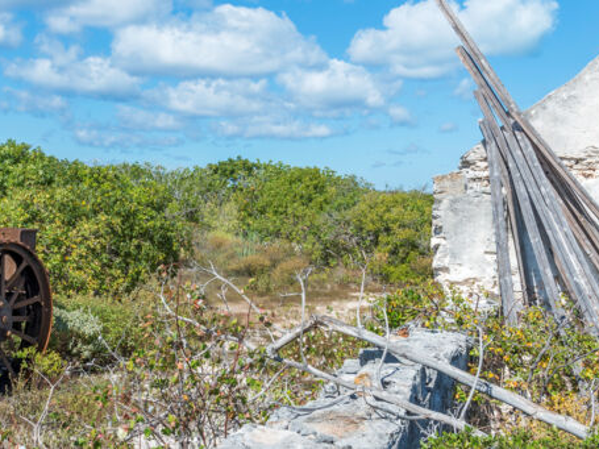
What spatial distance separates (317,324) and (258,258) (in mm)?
12671

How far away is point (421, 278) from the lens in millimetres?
14207

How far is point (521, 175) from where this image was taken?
8.10 meters

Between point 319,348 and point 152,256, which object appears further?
point 152,256

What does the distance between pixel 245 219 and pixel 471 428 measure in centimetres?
1921

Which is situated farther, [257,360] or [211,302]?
[211,302]

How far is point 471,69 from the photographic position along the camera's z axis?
872 centimetres

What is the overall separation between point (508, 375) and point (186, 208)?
14.5 m

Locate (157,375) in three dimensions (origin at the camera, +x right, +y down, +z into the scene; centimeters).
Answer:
(-85, 91, 469)

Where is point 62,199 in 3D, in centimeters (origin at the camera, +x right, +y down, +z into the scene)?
(-345, -36, 1125)

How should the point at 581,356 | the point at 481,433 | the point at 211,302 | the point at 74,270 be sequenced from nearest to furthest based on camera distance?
the point at 481,433
the point at 581,356
the point at 74,270
the point at 211,302

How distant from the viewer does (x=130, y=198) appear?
12328 mm

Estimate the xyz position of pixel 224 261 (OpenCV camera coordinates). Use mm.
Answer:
(-1727, 840, 18023)

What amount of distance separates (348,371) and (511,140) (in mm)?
3885

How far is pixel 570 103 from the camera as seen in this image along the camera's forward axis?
27.9 feet

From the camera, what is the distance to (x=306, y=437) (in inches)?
134

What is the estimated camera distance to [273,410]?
468 centimetres

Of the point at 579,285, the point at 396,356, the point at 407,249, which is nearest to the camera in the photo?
the point at 396,356

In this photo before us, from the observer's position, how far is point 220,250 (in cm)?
1929

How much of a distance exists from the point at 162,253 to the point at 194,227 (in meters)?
7.05

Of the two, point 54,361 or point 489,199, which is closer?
point 54,361

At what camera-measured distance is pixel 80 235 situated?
10.8 m

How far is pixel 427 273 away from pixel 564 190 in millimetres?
8129
